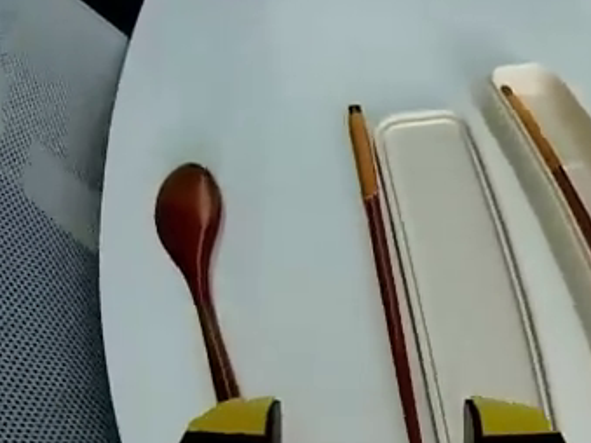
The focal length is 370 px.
Of pixel column 363, row 238 and pixel column 199, row 164, which has the smaller depth? Answer in a sentence.
=> Of pixel column 363, row 238 and pixel column 199, row 164, the one in front from the camera's view is pixel column 363, row 238.
When you look at this photo, can you tell me which of the two, pixel column 257, row 194 or pixel column 492, row 225, is positioned farther away from the camera that took it? Answer in a sentence.
=> From the camera's viewpoint, the farther of pixel column 257, row 194 and pixel column 492, row 225 is pixel column 257, row 194.
How much is the distance from pixel column 492, row 225 to pixel column 257, row 194 in centimeters? Reply in plain English.
=> Straight-line distance, pixel column 492, row 225 to pixel column 257, row 194: 12.2 centimeters.
Pick the nearer of pixel column 419, row 110 and pixel column 495, row 412. Answer in a sentence.
=> Comparing how far pixel column 419, row 110 and pixel column 495, row 412 are from the camera, the nearer is pixel column 495, row 412.
Determine the distance from pixel column 199, row 164 to pixel column 495, row 412. (Unit: centimeters) Answer in a sentence.
=> From pixel column 199, row 164 to pixel column 495, row 412 it is 19.4 centimeters.
How much distance separates the camera from pixel column 558, row 60 in centimeters? Answer in a sentence.
=> Pixel column 558, row 60 lies at roughly 20.6 centimeters from the camera.
How much is the distance from pixel column 419, row 110 to pixel column 558, row 60 in centimeters? Answer in a sentence.
=> The straight-line distance between pixel column 419, row 110 and pixel column 558, row 60 is 13.4 centimeters.
